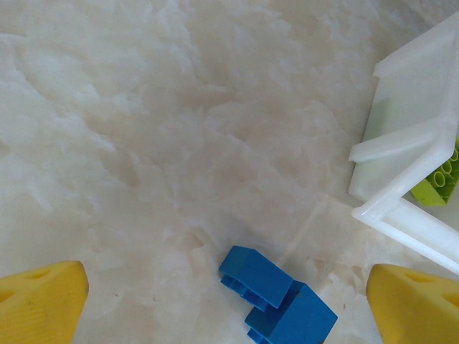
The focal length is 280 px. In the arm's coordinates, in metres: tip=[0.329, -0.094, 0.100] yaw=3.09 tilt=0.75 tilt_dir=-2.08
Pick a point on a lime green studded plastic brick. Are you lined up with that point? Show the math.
Lime green studded plastic brick: at (434, 191)
Going straight down, the gripper lands at: (171, 256)
Offset right in the picture ≈ 0.203 m
Offset up in the picture ≈ 0.049 m
Picture right, in the arm's axes = (cos(yaw), sin(yaw)) = (cos(3.09), sin(3.09)) = (-0.999, 0.052)
Picture up, in the arm's axes = (-sin(yaw), cos(yaw)) = (-0.052, -0.999)
Move = offset right × picture right + offset up × picture up = 0.203 × (-0.999, 0.052) + 0.049 × (-0.052, -0.999) = (-0.205, -0.038) m
New position = tip + move = (0.329, -0.094) + (-0.205, -0.038) = (0.124, -0.132) m
Distance to move = √((-0.205)² + (-0.038)²) = 0.208 m
Lined up (within 0.02 m)? 0.208 ≥ 0.02, so no
